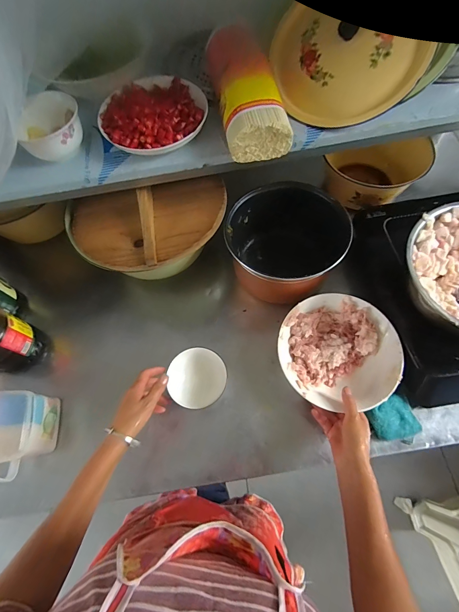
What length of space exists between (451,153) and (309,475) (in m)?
1.136

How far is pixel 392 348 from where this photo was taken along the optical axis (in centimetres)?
55.0

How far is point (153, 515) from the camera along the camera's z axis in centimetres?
60.2

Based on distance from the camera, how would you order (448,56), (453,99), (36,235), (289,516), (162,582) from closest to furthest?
1. (162,582)
2. (448,56)
3. (453,99)
4. (36,235)
5. (289,516)

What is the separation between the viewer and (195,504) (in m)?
0.664

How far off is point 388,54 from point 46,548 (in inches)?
31.61

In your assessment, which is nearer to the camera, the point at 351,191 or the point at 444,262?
the point at 444,262

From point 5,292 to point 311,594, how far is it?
1208 mm

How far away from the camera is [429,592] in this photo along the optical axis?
40.55 inches

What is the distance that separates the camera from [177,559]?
0.926 ft

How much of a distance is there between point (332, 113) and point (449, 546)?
1286 mm

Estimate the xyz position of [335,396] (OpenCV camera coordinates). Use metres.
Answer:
(0.198, 0.170, 0.563)

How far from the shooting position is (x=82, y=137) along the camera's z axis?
0.494 meters

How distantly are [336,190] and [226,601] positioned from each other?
72.5cm

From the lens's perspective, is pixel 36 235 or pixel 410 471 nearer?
pixel 36 235

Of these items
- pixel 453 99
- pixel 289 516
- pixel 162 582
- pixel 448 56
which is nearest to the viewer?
pixel 162 582

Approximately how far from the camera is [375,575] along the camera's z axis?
36.4 centimetres

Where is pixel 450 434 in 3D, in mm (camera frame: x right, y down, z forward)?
(393, 228, 535)

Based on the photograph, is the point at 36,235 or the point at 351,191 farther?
the point at 36,235

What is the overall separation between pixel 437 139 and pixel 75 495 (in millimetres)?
1179

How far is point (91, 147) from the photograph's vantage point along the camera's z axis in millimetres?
498

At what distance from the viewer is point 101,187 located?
49.6 cm

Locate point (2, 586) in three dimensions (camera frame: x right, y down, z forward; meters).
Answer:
(-0.250, 0.309, 0.331)
